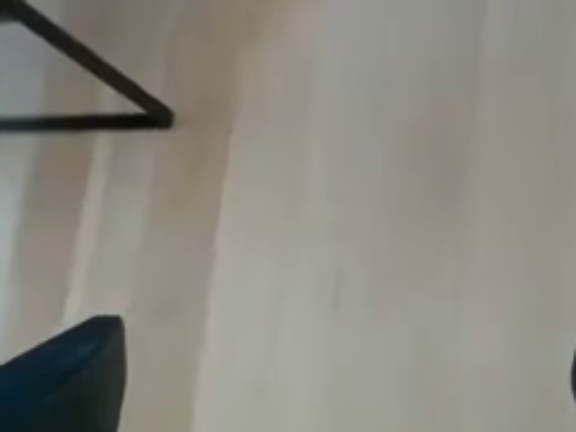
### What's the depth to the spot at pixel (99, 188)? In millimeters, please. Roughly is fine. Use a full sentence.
The z-distance from the camera to the spot at pixel (99, 188) is 479 millimetres.

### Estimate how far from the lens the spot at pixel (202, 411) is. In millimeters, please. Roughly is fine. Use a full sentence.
Looking through the camera, the spot at pixel (202, 411) is about 420 millimetres away.

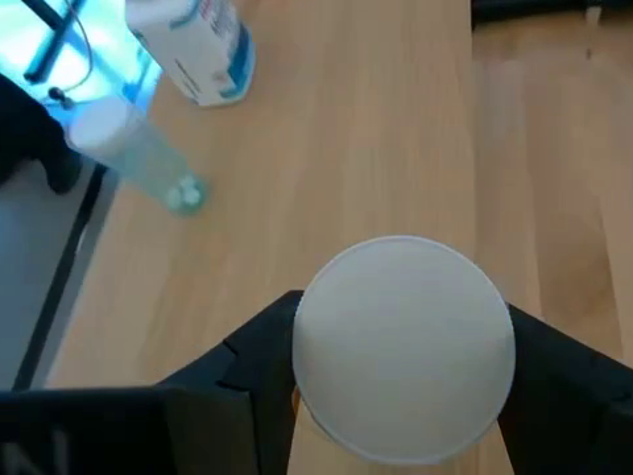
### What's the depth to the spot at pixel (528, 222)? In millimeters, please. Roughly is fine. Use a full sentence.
The z-distance from the camera to the spot at pixel (528, 222) is 311 millimetres.

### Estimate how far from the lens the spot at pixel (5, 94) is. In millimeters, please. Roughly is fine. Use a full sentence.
Looking through the camera, the spot at pixel (5, 94) is about 1688 millimetres away.

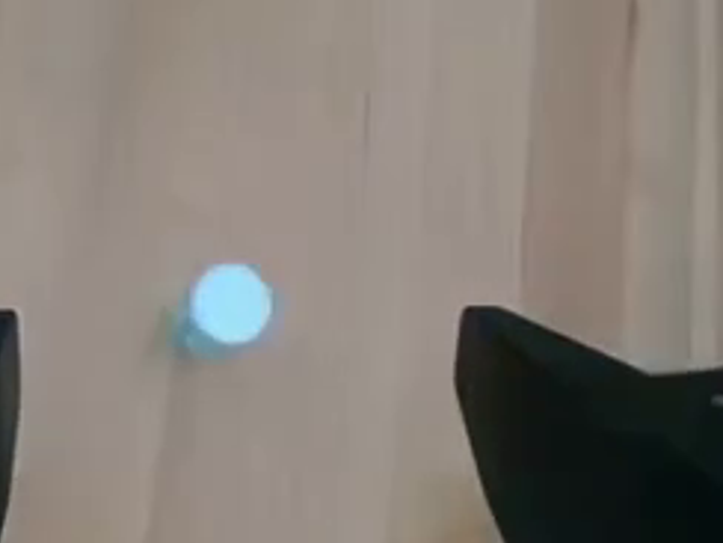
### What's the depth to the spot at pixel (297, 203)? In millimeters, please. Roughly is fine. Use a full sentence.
The z-distance from the camera to the spot at pixel (297, 203) is 393 millimetres.

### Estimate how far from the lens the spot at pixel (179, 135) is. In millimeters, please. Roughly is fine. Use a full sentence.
Looking through the camera, the spot at pixel (179, 135) is about 381 millimetres away.

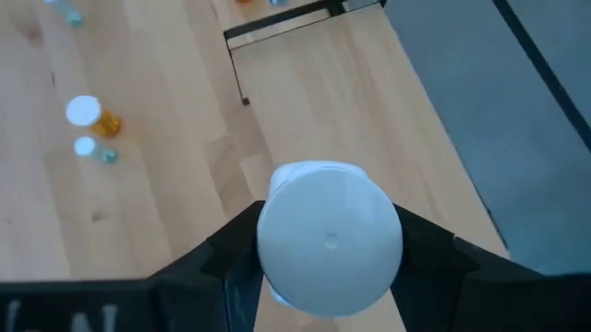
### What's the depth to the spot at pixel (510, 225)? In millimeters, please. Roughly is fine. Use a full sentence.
The z-distance from the camera to the spot at pixel (510, 225) is 1262 millimetres.

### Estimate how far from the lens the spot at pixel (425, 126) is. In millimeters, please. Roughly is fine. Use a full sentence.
Looking through the camera, the spot at pixel (425, 126) is about 335 millimetres away.

